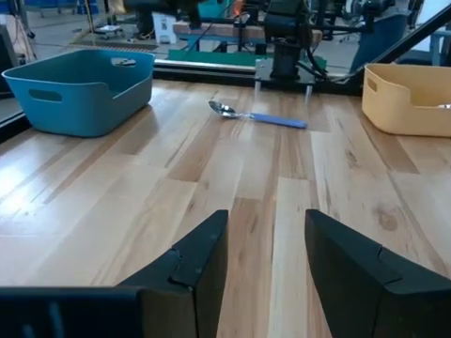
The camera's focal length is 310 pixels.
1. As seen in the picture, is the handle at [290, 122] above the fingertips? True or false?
True.
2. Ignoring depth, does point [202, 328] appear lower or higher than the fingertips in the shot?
In the shot, point [202, 328] appears lower than the fingertips.
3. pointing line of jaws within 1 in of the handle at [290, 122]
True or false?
False
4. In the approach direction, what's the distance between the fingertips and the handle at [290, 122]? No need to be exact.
That'd be 39 cm.
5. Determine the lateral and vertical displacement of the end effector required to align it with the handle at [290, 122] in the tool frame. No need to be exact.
Move the gripper 7 cm to the right and 4 cm down.
